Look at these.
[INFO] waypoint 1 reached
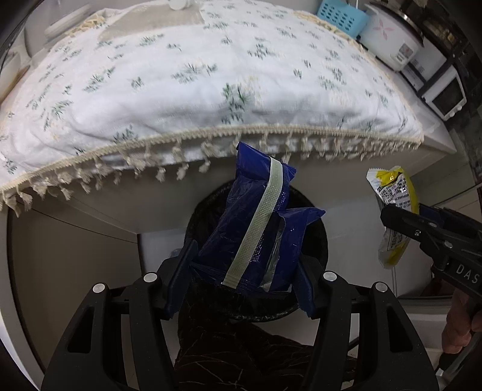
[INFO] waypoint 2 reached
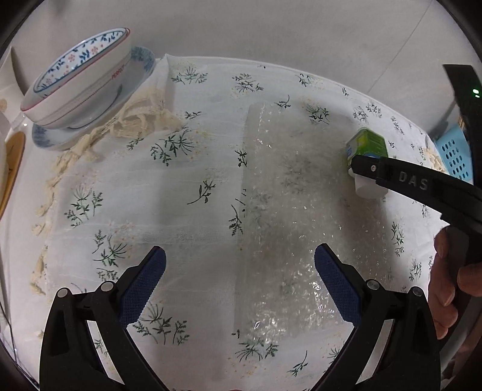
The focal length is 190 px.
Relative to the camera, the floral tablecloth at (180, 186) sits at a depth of 5.9 inches.
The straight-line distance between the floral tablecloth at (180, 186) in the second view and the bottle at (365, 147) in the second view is 7.1 inches.
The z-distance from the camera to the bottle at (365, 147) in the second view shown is 5.8 inches.
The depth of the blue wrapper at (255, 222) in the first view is 3.8 inches.
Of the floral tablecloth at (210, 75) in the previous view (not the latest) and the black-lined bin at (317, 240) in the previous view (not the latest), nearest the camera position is the floral tablecloth.
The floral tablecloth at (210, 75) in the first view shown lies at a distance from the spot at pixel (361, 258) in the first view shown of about 53.8 inches.
